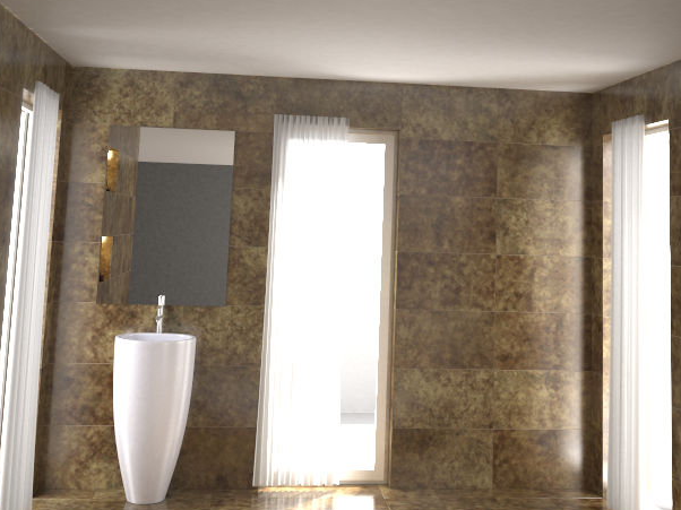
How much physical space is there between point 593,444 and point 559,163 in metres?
1.77

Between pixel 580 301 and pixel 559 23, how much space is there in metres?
2.59

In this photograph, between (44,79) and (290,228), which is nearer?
(44,79)

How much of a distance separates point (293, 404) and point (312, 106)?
182cm

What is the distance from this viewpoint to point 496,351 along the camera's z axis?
20.7ft

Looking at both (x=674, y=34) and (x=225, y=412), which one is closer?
(x=674, y=34)

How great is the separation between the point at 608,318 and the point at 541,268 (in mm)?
508

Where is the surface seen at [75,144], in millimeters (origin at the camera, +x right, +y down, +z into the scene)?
(-1624, -684, 6037)

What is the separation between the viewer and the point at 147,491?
19.1ft

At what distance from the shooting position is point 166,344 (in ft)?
18.7

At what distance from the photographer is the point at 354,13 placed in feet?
13.6

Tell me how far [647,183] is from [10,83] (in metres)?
3.80

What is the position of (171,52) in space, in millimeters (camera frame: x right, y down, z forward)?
(-944, -1122, 5378)

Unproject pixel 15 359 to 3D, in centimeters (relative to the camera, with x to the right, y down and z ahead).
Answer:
(-158, 49, 501)

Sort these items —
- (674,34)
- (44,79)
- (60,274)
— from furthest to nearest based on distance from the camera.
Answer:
(60,274)
(44,79)
(674,34)

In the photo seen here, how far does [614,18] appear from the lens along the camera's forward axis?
4058mm

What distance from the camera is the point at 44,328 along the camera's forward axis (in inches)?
231

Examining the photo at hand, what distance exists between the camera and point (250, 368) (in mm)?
6179

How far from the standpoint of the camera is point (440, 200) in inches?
246

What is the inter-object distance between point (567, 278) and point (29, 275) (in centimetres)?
327

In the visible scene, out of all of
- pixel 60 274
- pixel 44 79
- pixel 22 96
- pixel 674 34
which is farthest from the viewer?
pixel 60 274

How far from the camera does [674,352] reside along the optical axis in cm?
512
